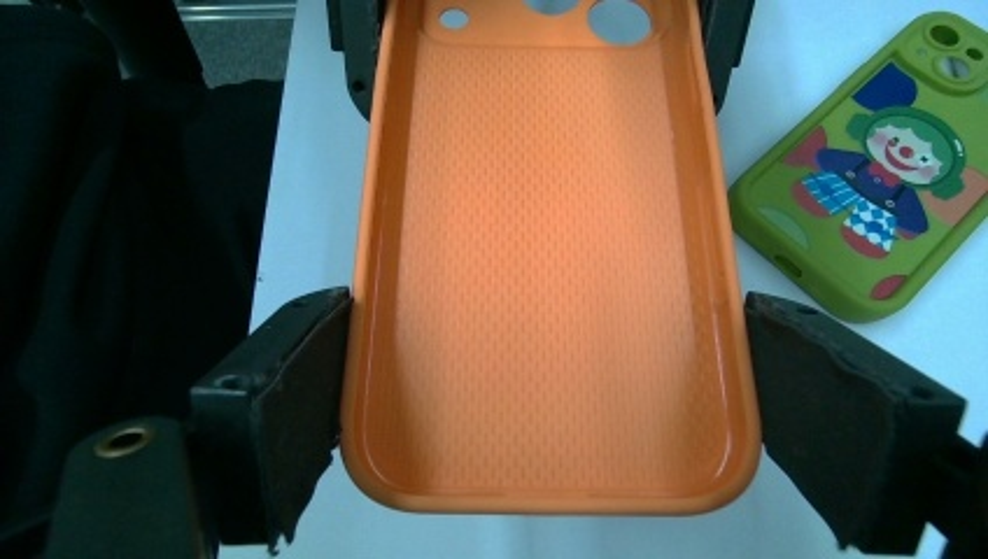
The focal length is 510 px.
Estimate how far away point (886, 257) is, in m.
0.188
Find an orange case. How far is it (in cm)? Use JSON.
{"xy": [551, 390], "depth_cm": 8.8}
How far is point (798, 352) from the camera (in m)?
0.073
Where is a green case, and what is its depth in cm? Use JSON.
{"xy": [858, 203], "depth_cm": 19.7}
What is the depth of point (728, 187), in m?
0.212
